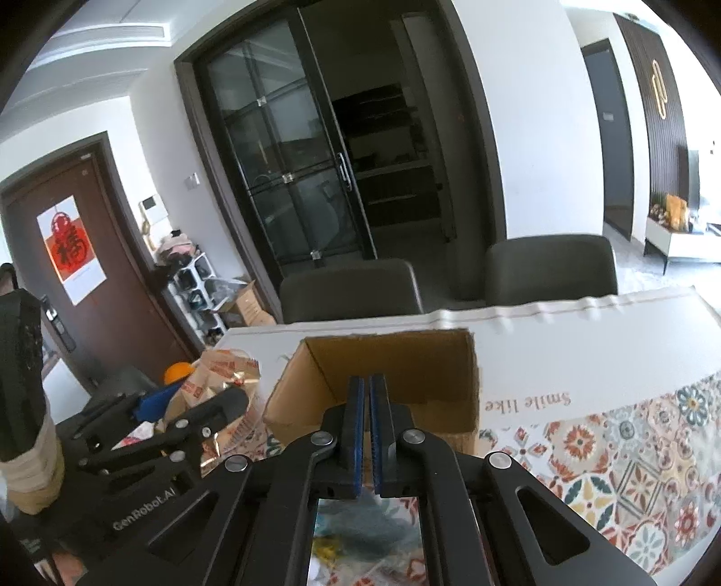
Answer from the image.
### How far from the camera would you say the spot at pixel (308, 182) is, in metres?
1.39

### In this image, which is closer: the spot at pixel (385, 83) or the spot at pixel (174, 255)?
spot at pixel (174, 255)

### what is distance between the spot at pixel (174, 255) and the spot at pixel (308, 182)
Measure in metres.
0.99

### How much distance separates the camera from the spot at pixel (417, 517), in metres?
0.27

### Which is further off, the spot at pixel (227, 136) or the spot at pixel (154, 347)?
spot at pixel (154, 347)

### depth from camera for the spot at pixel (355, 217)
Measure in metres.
1.45

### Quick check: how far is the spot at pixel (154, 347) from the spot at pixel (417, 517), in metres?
2.09

